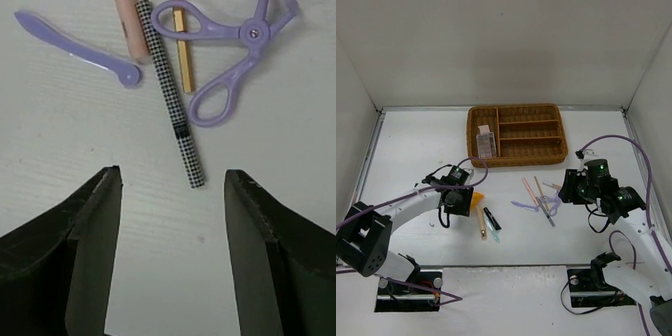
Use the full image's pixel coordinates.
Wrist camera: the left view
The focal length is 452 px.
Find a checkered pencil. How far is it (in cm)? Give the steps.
Position in the image: (171, 95)
Edges: (142, 0), (199, 186)
Size in pixels = sqrt((199 - 142)**2 + (186 - 0)**2) = 195 px
Actual size ~ 12.8 cm
Depth = focal length * actual size / size in pixels = 452 * 12.8 / 195 = 29.7 cm
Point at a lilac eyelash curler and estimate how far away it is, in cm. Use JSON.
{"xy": [254, 34], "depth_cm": 27.0}
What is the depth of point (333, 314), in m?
0.050
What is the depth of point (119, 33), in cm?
30.8
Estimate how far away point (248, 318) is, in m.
0.108
